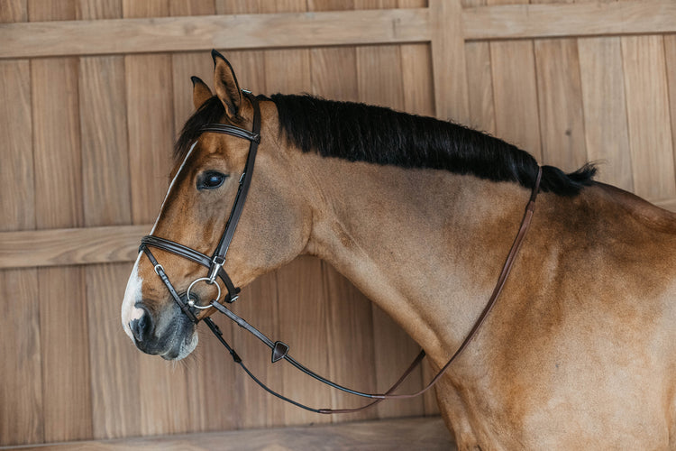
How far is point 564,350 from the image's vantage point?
1.23 meters

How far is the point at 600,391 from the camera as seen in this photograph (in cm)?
120

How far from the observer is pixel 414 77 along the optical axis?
6.73ft

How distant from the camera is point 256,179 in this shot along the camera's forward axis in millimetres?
1313

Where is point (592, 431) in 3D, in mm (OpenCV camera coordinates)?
(615, 497, 1200)

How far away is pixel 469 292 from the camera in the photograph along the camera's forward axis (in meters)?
1.32

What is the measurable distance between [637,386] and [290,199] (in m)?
0.98

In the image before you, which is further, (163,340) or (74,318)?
(74,318)

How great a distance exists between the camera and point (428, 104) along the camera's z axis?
2045 millimetres

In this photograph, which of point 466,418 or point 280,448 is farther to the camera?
point 280,448

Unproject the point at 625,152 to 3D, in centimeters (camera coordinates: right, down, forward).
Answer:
(120, -30, 208)

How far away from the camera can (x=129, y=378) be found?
194cm

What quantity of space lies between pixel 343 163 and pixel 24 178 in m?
1.40

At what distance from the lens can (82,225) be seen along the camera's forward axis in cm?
197

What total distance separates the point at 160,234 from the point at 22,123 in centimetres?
116

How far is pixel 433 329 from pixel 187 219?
0.72 metres

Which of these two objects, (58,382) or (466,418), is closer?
(466,418)

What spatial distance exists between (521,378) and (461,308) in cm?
22

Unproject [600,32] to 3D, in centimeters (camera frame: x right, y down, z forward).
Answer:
(109, -80, 207)

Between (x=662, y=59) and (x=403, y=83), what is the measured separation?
3.66 feet

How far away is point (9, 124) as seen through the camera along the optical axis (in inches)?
77.8
